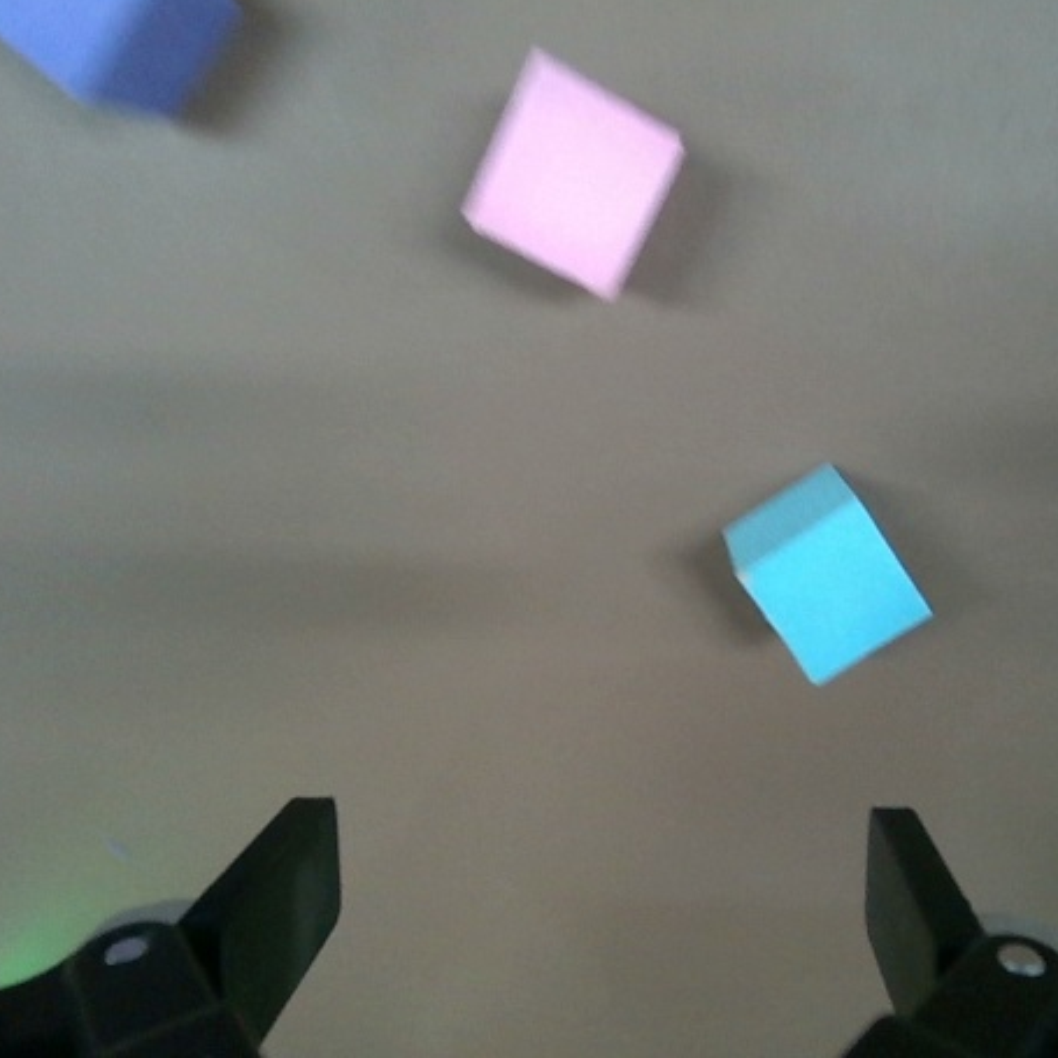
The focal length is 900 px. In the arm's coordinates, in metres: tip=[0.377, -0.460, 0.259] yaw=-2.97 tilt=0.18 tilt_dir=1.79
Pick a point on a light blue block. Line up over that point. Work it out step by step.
Light blue block: at (817, 563)
Where the gripper would land: (632, 493)
Gap right in the image ≈ 0.077 m
Gap up in the image ≈ -0.015 m
Image right, in the arm's axes = (cos(yaw), sin(yaw)) = (cos(-2.97), sin(-2.97)) = (-0.985, -0.171)
Image up, in the arm's axes = (-sin(yaw), cos(yaw)) = (0.171, -0.985)
Move = gap right × image right + gap up × image up = 0.077 × (-0.985, -0.171) + (-0.015) × (0.171, -0.985) = (-0.078, 0.002) m
Goal = tip + move = (0.377, -0.460) + (-0.078, 0.002) = (0.299, -0.458) m
Length of the move = √((-0.078)² + 0.002²) = 0.078 m
Lined up before the move (within 0.02 m)? 0.078 ≥ 0.02, so no
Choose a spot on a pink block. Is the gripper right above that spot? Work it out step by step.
Pink block: at (577, 168)
Where the gripper would land: (632, 493)
Gap right in the image ≈ -0.014 m
Gap up in the image ≈ 0.137 m
Image right, in the arm's axes = (cos(yaw), sin(yaw)) = (cos(-2.97), sin(-2.97)) = (-0.985, -0.171)
Image up, in the arm's axes = (-sin(yaw), cos(yaw)) = (0.171, -0.985)
Move = gap right × image right + gap up × image up = -0.014 × (-0.985, -0.171) + 0.137 × (0.171, -0.985) = (0.037, -0.133) m
Goal = tip + move = (0.377, -0.460) + (0.037, -0.133) = (0.414, -0.593) m
Length of the move = √(0.037² + (-0.133)²) = 0.138 m
Lined up (within 0.02 m)? 0.138 ≥ 0.02, so no
